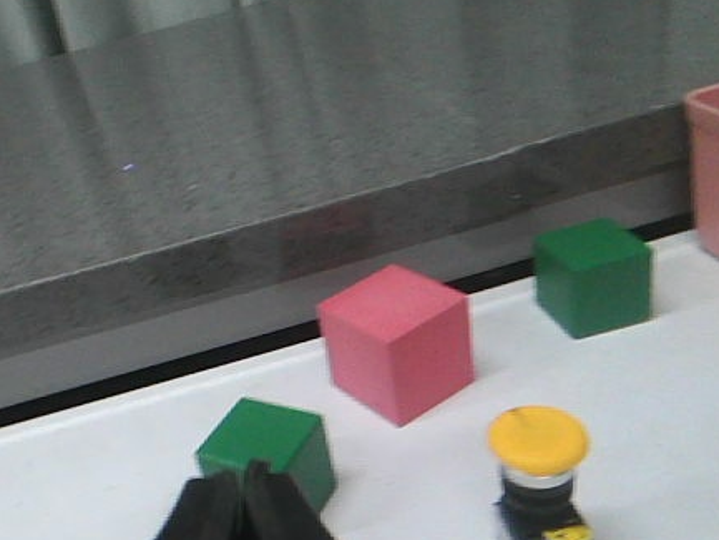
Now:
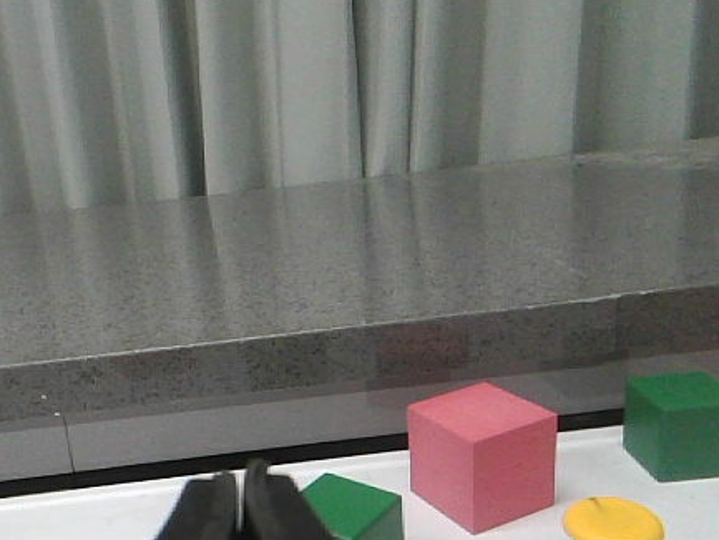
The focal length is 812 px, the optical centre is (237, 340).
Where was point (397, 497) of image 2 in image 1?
[320, 416]
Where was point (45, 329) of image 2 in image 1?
out of view
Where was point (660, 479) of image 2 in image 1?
[575, 336]
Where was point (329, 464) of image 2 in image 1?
[243, 366]
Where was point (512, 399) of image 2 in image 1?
[421, 284]
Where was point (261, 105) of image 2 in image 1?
out of view
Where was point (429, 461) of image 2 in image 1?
[346, 358]
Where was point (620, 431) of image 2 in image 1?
[532, 284]
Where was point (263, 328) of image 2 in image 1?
[153, 238]
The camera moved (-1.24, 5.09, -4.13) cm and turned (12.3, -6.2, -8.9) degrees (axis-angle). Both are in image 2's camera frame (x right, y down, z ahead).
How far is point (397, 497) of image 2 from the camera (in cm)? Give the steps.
In image 1: (320, 416)
Lens distortion: small
Without the rotation = (320, 416) rotated by (-12.3, 6.2, 8.9) degrees = (388, 621)
Disparity in y = 621 − 497 = 124 px
Pixels from centre = 621 − 340 = 281 px
Depth = (focal length × move down − pixels from centre × move ahead) ÷ disparity = (812 × 5.09 − 281 × (-4.13)) ÷ 124 = (4133.08 − (-1160.53)) ÷ 124 = 5293.61 ÷ 124 = 42.7 cm
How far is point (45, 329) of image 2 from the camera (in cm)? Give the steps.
In image 1: out of view, so can't triangulate
Depth by eye ≈ 59.8 cm
